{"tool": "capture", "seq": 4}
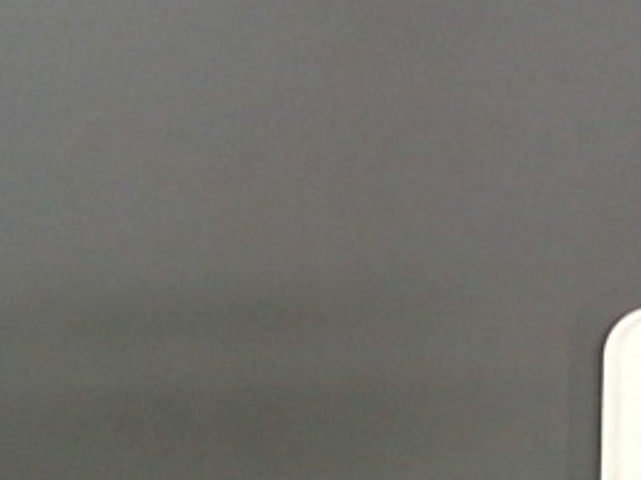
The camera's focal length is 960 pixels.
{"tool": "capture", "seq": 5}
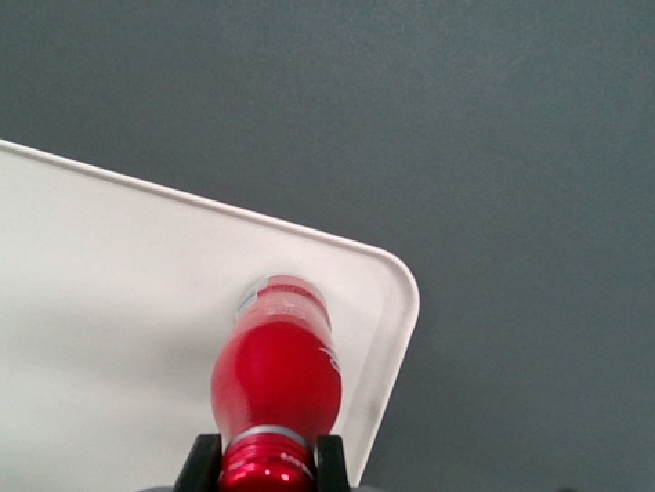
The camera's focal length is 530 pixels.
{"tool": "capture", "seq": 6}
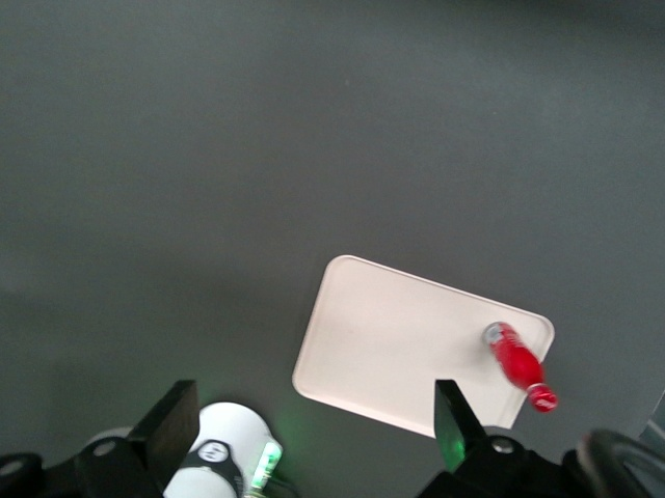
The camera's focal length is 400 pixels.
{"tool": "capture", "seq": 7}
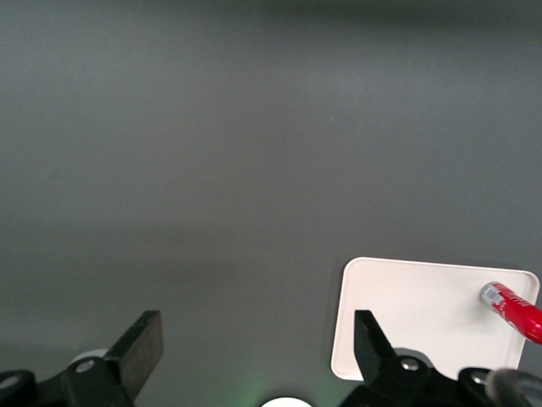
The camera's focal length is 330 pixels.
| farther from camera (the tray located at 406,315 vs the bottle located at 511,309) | the tray |
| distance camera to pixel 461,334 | 64.8 cm |
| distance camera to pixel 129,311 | 64.3 cm |
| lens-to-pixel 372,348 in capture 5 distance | 31.6 cm |
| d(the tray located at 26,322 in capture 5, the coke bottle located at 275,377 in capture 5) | 20.7 cm |
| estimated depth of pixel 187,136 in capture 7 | 57.6 cm |
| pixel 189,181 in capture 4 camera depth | 63.2 cm |
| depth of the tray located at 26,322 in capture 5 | 30.2 cm |
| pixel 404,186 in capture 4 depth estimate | 61.0 cm |
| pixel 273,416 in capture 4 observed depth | 66.4 cm |
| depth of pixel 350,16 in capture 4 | 58.8 cm |
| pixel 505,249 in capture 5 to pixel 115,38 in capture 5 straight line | 24.8 cm |
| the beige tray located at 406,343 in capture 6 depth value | 65.7 cm |
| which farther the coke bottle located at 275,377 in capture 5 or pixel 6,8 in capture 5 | pixel 6,8 in capture 5 |
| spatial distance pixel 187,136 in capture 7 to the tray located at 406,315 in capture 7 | 53.9 cm |
